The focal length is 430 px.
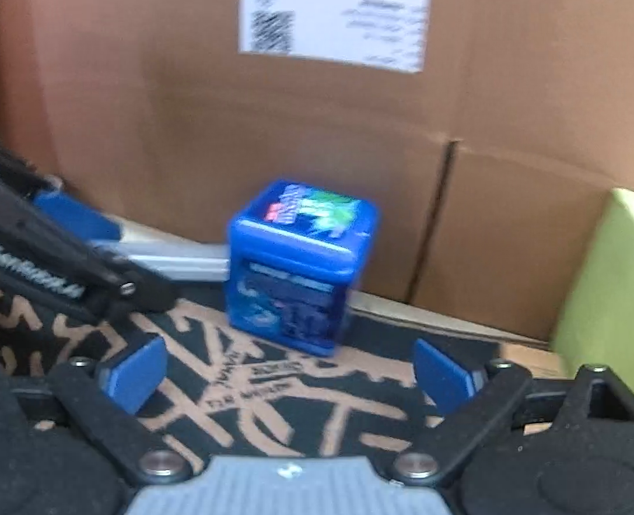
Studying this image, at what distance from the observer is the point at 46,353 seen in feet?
0.504

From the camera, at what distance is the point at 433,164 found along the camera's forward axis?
0.193 metres

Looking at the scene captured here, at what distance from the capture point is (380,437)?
0.493 ft

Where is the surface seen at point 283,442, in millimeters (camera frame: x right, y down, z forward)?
(-11, 65, 142)

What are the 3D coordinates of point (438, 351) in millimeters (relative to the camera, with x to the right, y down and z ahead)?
(33, 26, 114)

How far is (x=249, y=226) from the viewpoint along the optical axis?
165 mm

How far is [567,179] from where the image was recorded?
17.9 centimetres

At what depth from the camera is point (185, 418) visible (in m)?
0.143

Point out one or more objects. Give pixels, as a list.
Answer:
- case (182,258)

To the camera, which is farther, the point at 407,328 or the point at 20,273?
the point at 407,328

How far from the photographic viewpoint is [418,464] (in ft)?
0.207

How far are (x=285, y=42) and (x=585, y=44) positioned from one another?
0.439 feet

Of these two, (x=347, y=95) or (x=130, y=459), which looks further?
(x=347, y=95)

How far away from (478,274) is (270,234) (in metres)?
0.117

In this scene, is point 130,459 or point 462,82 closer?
point 130,459

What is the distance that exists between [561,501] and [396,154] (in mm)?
167

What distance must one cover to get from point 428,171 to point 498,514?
6.56 inches

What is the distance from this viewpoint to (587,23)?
0.139 meters
